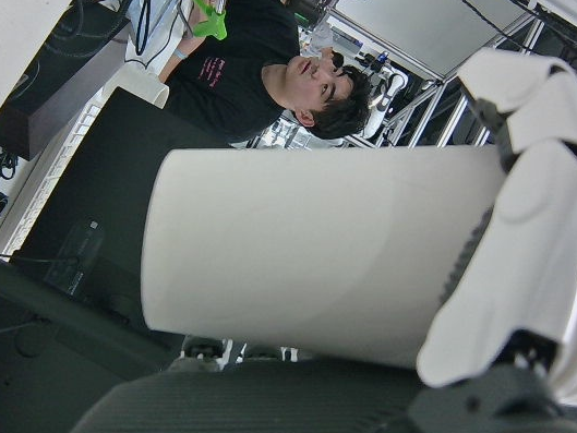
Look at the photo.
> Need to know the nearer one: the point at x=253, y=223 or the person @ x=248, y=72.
the point at x=253, y=223
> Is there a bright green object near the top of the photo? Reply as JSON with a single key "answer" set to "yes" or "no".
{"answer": "yes"}
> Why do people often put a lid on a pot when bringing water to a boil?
A lid traps heat and steam, so the water boils faster.
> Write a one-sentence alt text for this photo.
A robotic hand holds a plain white cylindrical object in a cluttered lab while a dark-haired person stands in the background.
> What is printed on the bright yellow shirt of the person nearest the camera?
The shirt is black, not yellow.
